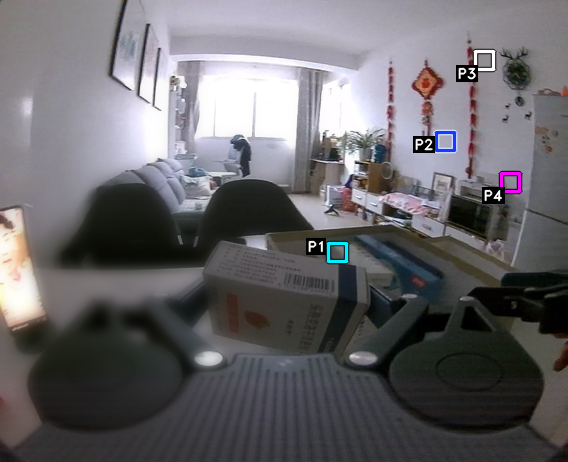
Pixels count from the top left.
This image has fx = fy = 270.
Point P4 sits 1.61 meters from the camera.
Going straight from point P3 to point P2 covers 1.00 meters.
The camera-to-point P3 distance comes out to 1.56 meters.
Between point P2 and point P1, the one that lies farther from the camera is point P2.
